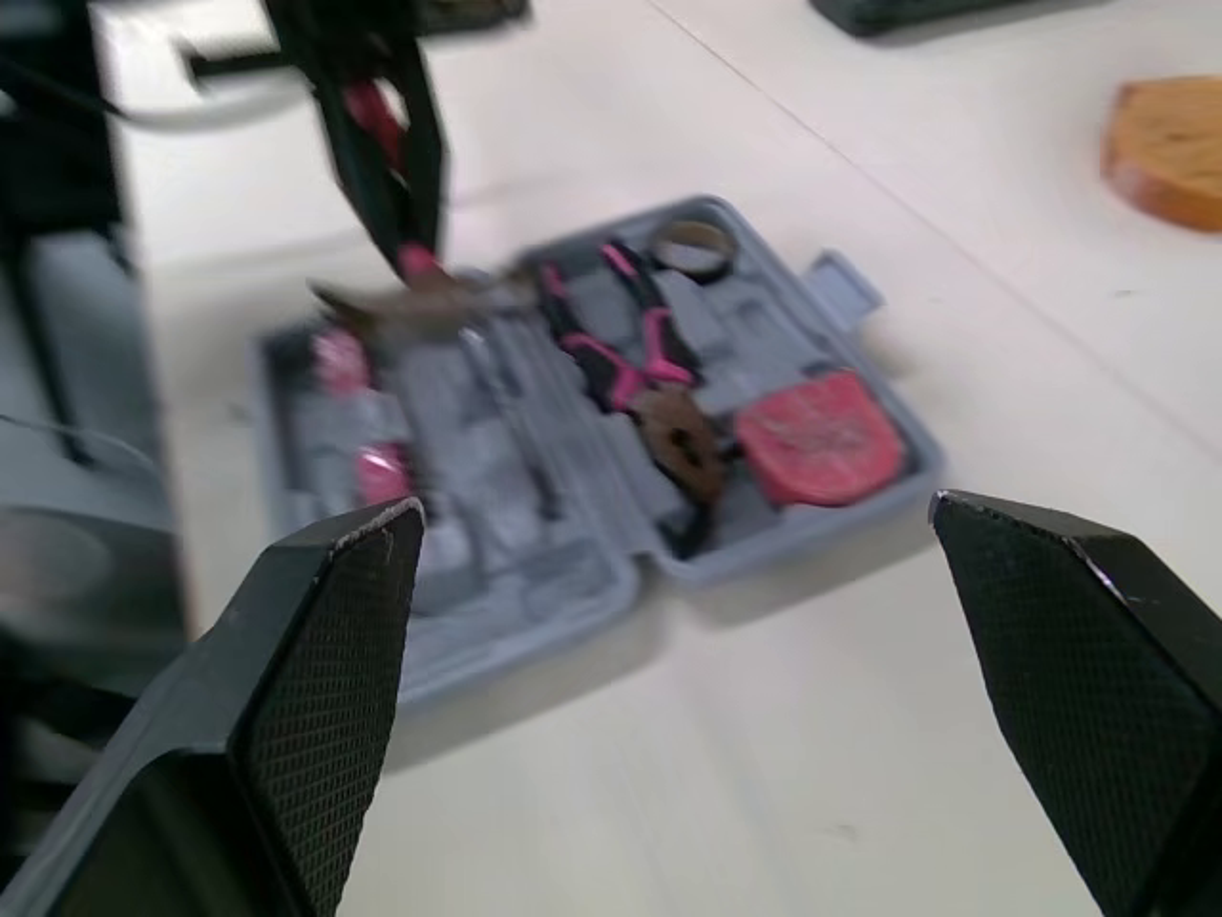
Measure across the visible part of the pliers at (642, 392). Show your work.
True size ≈ 4.7 cm
Edges: (608, 412), (699, 361)
Size in pixels = √((699 − 608)² + (412 − 361)²) = 104 px
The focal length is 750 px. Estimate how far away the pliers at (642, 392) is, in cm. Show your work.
Distance = focal length × true size / size in pixels = 750 × 4.7 / 104 = 33.9 cm
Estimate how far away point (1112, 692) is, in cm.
6.7
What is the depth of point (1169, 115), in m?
0.418
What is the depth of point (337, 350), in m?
0.343
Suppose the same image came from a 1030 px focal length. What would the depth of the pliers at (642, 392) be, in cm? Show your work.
Distance = focal length × true size / size in pixels = 1030 × 4.7 / 104 = 46.5 cm
